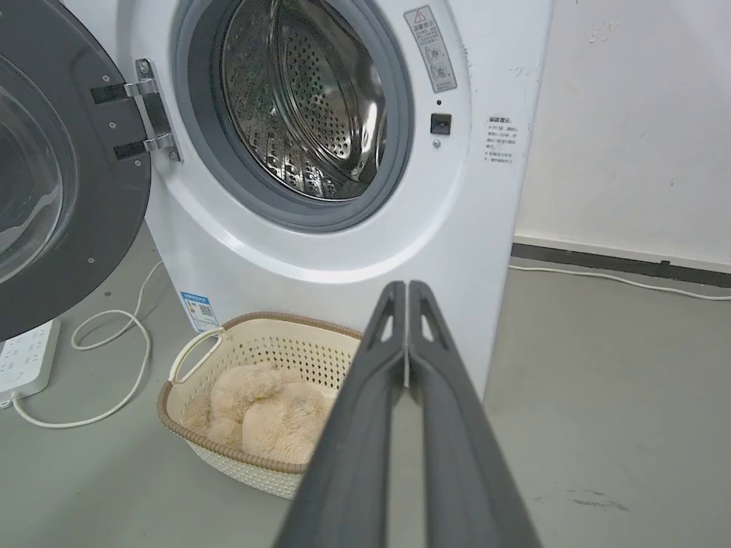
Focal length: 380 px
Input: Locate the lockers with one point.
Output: I can't spot any lockers.
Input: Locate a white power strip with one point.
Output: column 23, row 361
